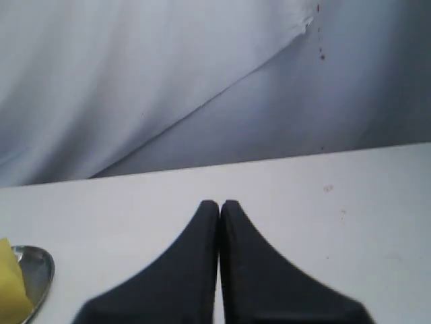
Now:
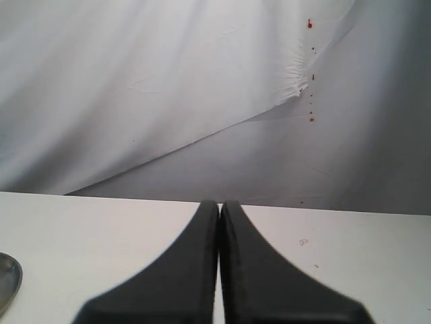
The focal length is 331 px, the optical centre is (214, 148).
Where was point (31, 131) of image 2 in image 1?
[40, 122]
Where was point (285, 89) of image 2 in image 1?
[289, 28]
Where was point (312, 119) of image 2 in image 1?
[322, 57]
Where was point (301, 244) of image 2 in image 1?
[325, 191]
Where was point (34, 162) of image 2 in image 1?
[51, 151]
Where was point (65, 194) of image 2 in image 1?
[91, 176]
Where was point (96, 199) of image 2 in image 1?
[116, 178]
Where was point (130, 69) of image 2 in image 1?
[121, 40]
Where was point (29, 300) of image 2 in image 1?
[64, 288]
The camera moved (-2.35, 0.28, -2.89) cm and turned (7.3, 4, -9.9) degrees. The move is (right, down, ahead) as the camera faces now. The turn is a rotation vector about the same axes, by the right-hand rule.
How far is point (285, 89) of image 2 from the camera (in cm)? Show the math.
Same point in image 1: (289, 28)
Lens distortion: small
With the camera's turn undone = (289, 28) rotated by (-7.3, -4, 9.9) degrees = (278, 87)
Shift in x = 278 - 285 = -7 px, too small to triangulate
Depth by eye ≈ 74.3 cm
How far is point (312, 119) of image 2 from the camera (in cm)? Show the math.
Same point in image 1: (322, 57)
Lens distortion: small
With the camera's turn undone = (322, 57) rotated by (-7.3, -4, 9.9) degrees = (305, 119)
Shift in x = 305 - 312 = -7 px, too small to triangulate
Depth by eye ≈ 76.5 cm
